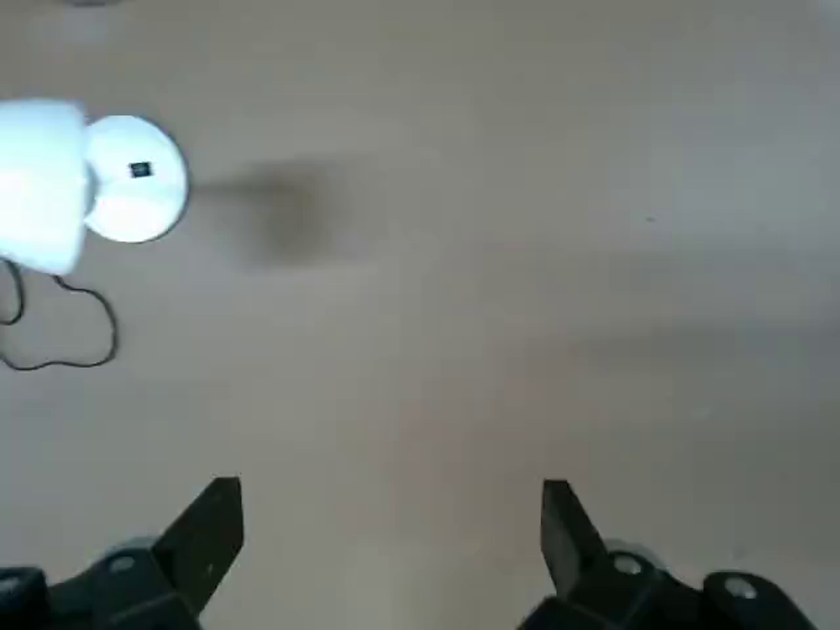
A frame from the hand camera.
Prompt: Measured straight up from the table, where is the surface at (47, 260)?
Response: 0.269 meters

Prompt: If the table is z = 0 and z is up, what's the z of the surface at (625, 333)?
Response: 0.000 meters

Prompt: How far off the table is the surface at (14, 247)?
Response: 0.278 meters

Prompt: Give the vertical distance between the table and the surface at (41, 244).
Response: 0.277 meters

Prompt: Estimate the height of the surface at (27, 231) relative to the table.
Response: 0.283 meters

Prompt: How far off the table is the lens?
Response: 0.564 meters

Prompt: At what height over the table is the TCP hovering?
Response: 0.419 meters

